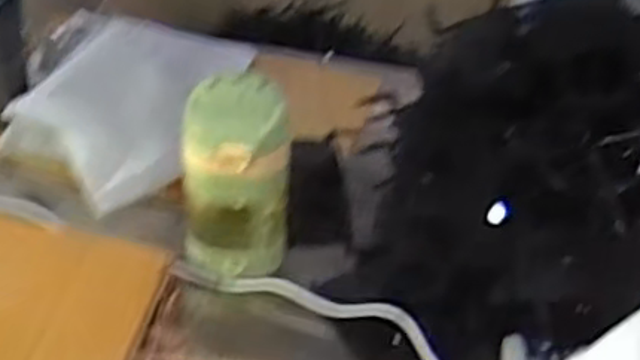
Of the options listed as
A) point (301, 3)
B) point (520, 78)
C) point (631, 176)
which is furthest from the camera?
point (301, 3)

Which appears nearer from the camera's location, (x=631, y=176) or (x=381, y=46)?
(x=631, y=176)

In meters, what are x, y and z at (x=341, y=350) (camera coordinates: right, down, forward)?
(0.016, 0.128, 0.700)

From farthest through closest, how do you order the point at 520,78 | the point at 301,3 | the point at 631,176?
the point at 301,3, the point at 520,78, the point at 631,176

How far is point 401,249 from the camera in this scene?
0.758 meters

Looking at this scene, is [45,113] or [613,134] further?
[45,113]

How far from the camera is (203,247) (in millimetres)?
750

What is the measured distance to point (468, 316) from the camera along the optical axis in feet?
2.339

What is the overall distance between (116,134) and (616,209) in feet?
1.400

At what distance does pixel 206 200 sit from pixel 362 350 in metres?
0.164

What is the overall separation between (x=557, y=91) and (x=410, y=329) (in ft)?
0.853

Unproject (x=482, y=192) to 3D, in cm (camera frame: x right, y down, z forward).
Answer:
(14.1, 1.1, 80.7)

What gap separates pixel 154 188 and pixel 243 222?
10.0cm

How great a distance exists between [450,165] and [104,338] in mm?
316

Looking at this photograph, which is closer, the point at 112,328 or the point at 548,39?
the point at 112,328

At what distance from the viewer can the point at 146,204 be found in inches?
33.11

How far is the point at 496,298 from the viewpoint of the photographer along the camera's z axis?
0.718m

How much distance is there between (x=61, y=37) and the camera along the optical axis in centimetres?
106.9

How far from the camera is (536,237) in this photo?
2.314ft

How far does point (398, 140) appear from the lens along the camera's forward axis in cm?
81.8

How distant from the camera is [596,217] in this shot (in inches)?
27.83

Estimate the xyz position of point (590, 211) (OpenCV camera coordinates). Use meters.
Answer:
(0.206, 0.024, 0.706)

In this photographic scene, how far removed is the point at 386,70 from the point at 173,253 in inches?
15.09
